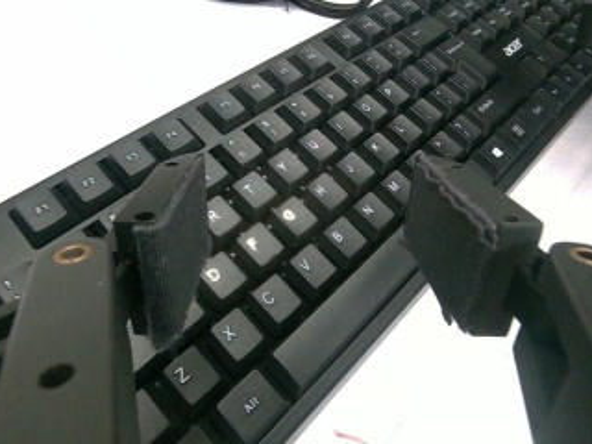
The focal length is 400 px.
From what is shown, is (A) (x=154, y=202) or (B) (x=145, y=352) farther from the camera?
(B) (x=145, y=352)

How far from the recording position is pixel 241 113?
177 millimetres

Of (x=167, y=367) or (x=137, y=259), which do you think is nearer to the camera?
(x=137, y=259)

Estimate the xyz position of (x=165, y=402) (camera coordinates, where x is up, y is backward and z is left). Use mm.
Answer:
(-56, -122, 40)

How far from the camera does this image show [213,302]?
0.452ft

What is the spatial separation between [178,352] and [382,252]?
8.5 centimetres

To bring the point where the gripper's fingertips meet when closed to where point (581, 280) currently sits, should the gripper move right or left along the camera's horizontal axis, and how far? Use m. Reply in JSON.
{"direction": "right", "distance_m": 0.048}

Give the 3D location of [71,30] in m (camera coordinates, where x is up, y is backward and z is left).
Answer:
(0.103, -0.211, 0.121)

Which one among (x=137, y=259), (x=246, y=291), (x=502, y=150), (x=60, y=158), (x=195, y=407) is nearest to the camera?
(x=137, y=259)

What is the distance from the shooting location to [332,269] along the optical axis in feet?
0.50

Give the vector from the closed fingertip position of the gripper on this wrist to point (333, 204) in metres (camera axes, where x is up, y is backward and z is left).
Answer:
(0.003, -0.057, -0.015)

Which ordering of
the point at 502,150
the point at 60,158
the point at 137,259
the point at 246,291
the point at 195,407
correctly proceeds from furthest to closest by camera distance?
1. the point at 502,150
2. the point at 60,158
3. the point at 246,291
4. the point at 195,407
5. the point at 137,259

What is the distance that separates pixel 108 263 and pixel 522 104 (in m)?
0.24

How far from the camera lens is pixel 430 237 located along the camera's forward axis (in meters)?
0.10

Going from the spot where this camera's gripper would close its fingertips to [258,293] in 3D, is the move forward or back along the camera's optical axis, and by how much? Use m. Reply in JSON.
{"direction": "forward", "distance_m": 0.033}

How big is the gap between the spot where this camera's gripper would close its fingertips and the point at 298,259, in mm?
46

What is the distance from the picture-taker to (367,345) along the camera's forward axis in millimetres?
148

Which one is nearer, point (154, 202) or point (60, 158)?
point (154, 202)

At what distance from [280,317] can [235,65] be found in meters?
0.15

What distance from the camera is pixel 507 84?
9.00 inches

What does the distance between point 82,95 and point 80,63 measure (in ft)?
0.07

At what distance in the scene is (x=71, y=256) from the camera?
0.07 m

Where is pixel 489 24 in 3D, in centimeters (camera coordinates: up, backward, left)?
(12.3, -25.3, -12.0)

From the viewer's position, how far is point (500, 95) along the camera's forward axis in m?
0.22

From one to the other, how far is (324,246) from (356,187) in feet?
0.10

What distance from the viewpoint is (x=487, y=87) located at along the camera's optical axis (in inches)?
8.97

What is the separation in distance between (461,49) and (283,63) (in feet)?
0.36
